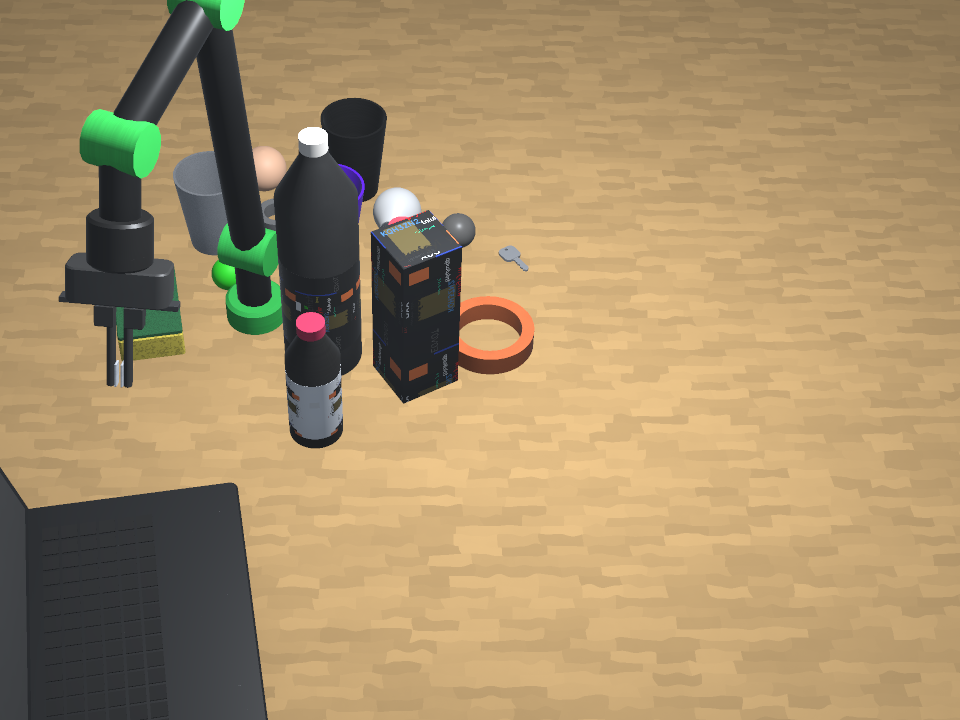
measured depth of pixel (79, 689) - 5.1 feet
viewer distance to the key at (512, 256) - 6.6 feet
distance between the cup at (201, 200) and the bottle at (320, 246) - 0.9 feet
